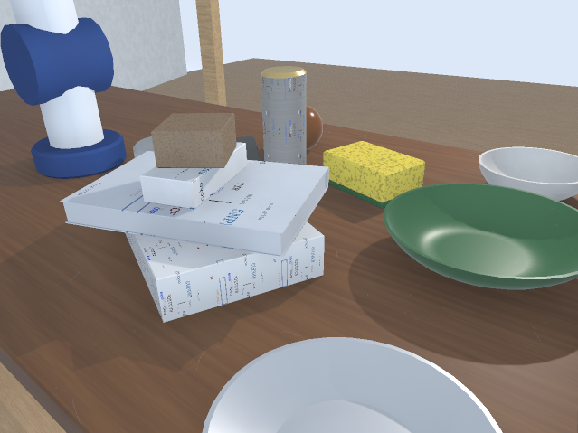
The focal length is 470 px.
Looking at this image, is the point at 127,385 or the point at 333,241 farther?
the point at 333,241

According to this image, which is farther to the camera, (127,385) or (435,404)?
(127,385)

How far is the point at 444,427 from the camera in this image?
0.257m

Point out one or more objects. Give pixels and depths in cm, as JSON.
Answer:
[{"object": "can", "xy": [284, 114], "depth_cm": 55.6}, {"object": "bowl", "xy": [538, 171], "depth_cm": 58.5}, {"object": "sponge", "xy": [373, 172], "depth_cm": 52.4}]

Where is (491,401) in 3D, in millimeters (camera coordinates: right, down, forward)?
(121, 112, 287)

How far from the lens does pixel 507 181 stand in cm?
51.3

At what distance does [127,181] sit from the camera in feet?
1.478

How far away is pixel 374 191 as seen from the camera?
1.741 feet

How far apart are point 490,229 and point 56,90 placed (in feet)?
1.752

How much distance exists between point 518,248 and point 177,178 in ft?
1.018

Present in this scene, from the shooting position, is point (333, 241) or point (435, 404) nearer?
point (435, 404)

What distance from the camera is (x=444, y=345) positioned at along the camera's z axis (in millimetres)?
331

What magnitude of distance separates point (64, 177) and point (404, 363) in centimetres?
52.4

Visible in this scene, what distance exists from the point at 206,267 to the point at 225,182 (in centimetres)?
11.0

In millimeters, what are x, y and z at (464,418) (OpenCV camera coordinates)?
(93, 108, 254)

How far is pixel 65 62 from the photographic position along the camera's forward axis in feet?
1.909

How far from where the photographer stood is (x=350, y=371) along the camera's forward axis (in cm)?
29.2

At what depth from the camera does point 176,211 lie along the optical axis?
387 mm
